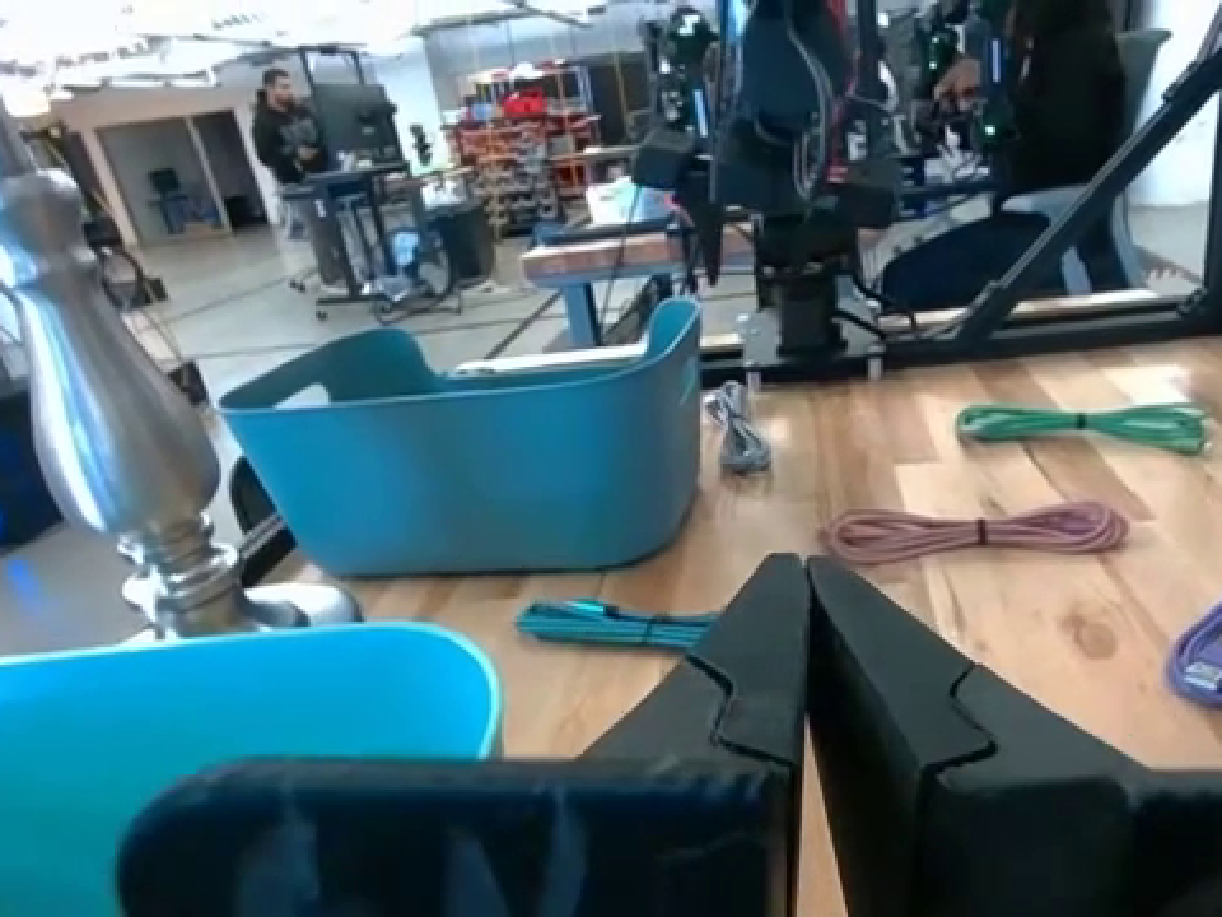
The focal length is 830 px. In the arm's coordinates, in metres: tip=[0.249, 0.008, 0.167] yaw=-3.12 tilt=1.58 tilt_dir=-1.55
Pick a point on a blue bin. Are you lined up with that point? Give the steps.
Blue bin: at (54, 737)
Spot straight below the gripper: below the image
Error right in the image ≈ -0.218 m
Error up in the image ≈ 0.100 m
Image right, in the arm's axes = (cos(yaw), sin(yaw)) = (cos(-3.12), sin(-3.12)) = (-1.000, -0.022)
Image up, in the arm's axes = (-sin(yaw), cos(yaw)) = (0.022, -1.000)
Move = error right · image right + error up · image up = -0.218 · (-1.000, -0.022) + 0.100 · (0.022, -1.000) = (0.220, -0.095) m
Target = tip + move = (0.249, 0.008) + (0.220, -0.095) = (0.469, -0.087) m
Length of the move = √(0.220² + (-0.095)²) = 0.240 m
Lined up (within 0.02 m)? 0.240 ≥ 0.02, so no
